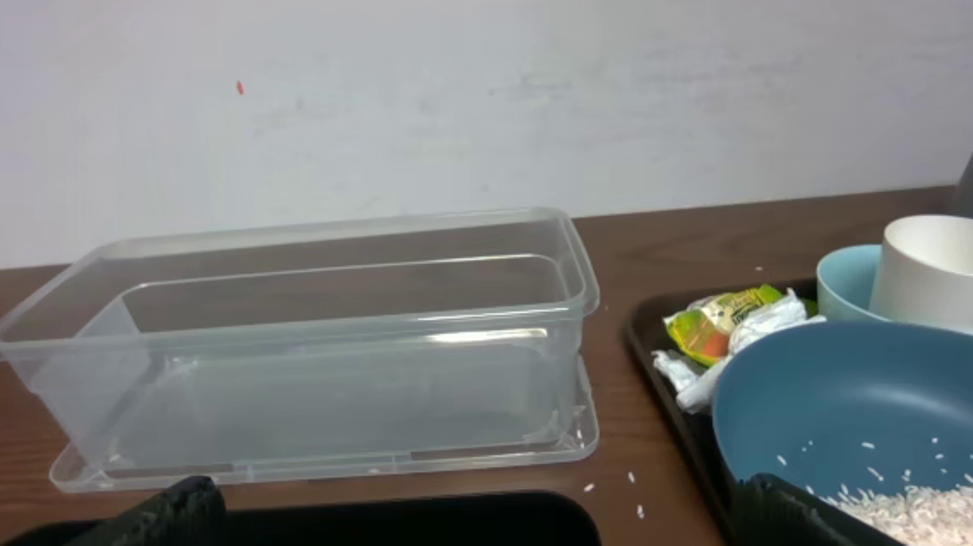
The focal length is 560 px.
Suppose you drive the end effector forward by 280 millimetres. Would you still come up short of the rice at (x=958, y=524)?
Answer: No
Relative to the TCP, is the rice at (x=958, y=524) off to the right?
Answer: Yes
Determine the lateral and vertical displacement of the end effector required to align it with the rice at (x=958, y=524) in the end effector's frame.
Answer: 223 millimetres to the right, 129 millimetres down
